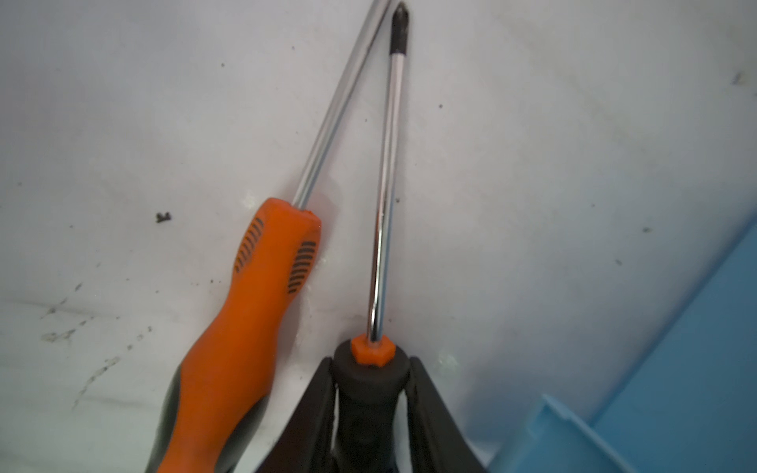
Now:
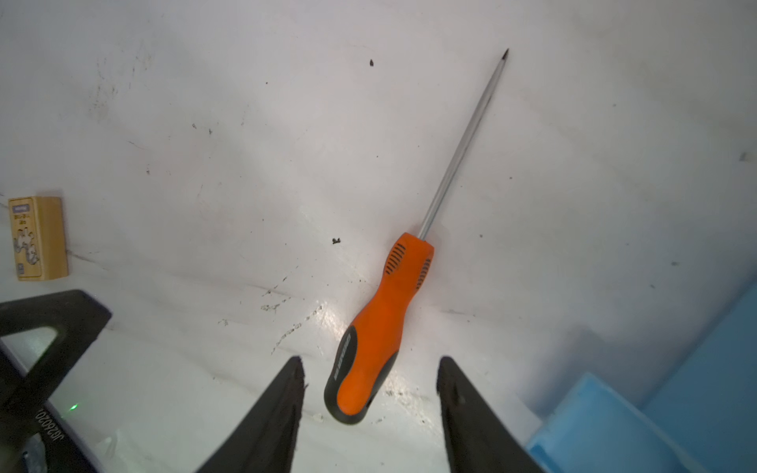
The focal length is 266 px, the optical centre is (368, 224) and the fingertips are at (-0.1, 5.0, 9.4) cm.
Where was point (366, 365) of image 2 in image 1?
[194, 442]
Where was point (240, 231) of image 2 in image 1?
out of view
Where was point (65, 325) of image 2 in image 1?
out of view
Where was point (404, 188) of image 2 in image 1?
[272, 122]
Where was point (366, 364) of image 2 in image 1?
[195, 439]
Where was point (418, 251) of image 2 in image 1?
[290, 229]
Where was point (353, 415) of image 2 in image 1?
out of view
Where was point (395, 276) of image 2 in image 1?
[249, 275]
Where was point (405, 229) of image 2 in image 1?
[272, 193]
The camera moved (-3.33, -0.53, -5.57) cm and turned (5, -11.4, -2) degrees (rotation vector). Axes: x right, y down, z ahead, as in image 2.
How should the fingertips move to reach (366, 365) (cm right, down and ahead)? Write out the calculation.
Match in image 1: (194, 442)
Lens distortion: small
Without the rotation = (194, 442) rotated by (-5, 11.4, 2) degrees = (245, 452)
Disparity in x = 245 − 366 = -121 px
Pixels from centre = 245 − 368 = -123 px
Depth = (focal length × move right − pixels from centre × move ahead) ÷ disparity = (266 × (-3.33) − (-123) × (-5.57)) ÷ (-121) = (-885.78 − 685.11) ÷ (-121) = -1570.89 ÷ (-121) = 13.0 cm
Right of the camera ≈ -0.1 cm
Down from the camera ≈ 6.5 cm
Offset = (right, down, depth) − fingertips = (-0.1, 6.5, 13.0) − (-0.1, 5.0, 9.4) = (0.0, 1.5, 3.6) cm
Is that point where the fingertips would close? no
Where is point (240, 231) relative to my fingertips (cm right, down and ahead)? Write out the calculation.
Match in image 1: out of view, so can't triangulate
Depth ≈ 17.7 cm
Right of the camera = (x − centre x) × depth ÷ focal length = (240 − 368) × 17.7 ÷ 266 = -8.5 cm
Down from the camera = (y − centre y) × depth ÷ focal length = (231 − 224) × 17.7 ÷ 266 = 0.5 cm
Offset = (right, down, depth) − fingertips = (-8.5, 0.5, 17.7) − (-0.1, 5.0, 9.4) = (-8.4, -4.5, 8.3) cm
Is that point where the fingertips would close? no
